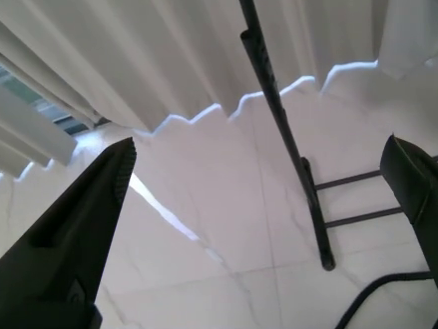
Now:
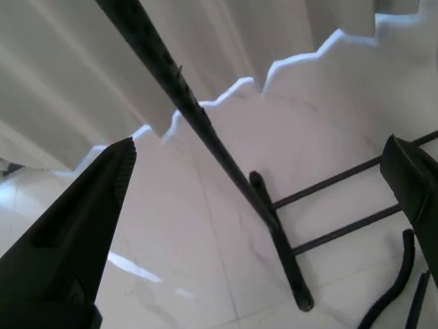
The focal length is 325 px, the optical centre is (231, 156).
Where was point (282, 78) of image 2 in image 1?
[340, 81]
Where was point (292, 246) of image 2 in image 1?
[325, 221]
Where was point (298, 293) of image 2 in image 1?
[324, 256]
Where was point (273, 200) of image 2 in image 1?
[316, 183]
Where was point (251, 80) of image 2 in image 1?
[312, 79]
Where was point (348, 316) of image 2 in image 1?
[361, 279]
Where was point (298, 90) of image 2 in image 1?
[353, 94]
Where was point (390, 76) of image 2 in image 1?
[437, 94]
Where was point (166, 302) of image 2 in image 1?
[219, 246]
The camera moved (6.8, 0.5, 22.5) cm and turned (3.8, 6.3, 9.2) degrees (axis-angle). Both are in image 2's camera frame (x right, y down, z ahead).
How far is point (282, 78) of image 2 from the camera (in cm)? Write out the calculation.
Same point in image 1: (340, 81)
Lens distortion: small
Corrected for the turn = (340, 81) rotated by (-3.8, -6.3, -9.2) degrees = (289, 92)
Shift in y = 92 − 78 = 14 px
Pixels from centre = 92 − 156 = -64 px
Depth = (focal length × move down − pixels from centre × move ahead) / shift = (325 × 0.5 − (-64) × 22.5) / 14 = (162.5 − (-1440)) / 14 = 1602.5 / 14 = 114.5 cm
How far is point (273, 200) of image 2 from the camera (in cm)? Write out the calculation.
Same point in image 1: (316, 183)
Lens distortion: small
Corrected for the turn = (316, 183) rotated by (-3.8, -6.3, -9.2) degrees = (284, 193)
Shift in x = 284 − 273 = 11 px
Pixels from centre = 284 − 231 = 53 px
Depth = (focal length × move right − pixels from centre × move ahead) / shift = (325 × 6.8 − 53 × 22.5) / 11 = (2210 − 1192.5) / 11 = 1017.5 / 11 = 92.5 cm
